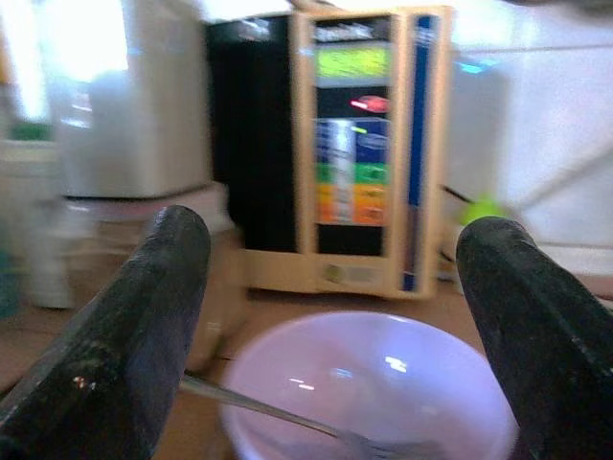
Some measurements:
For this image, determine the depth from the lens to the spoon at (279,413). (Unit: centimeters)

21.4

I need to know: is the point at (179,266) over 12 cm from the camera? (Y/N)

N

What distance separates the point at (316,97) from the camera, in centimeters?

35.3

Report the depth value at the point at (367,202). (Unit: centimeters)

36.9

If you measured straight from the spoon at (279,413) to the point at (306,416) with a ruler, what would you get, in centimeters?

2.9

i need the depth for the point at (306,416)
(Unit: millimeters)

235

